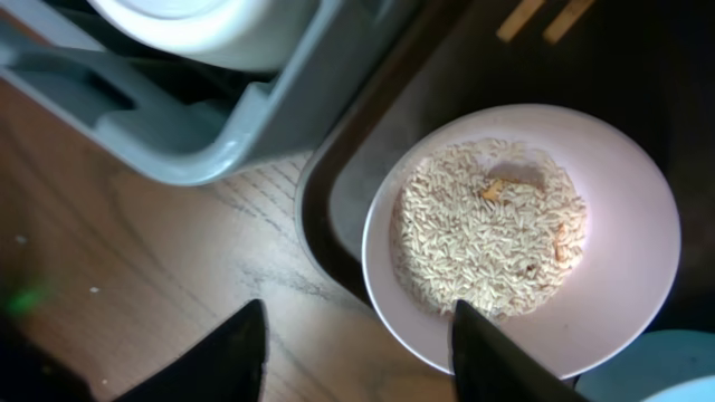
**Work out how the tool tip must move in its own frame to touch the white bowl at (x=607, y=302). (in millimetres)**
110mm to the right, 35mm down, 53mm forward

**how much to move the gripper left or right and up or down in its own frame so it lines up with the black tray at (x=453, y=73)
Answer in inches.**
1.8in to the right, 2.1in up

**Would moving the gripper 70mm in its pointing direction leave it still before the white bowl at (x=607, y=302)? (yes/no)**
no

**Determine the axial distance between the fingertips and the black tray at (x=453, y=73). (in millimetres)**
111mm

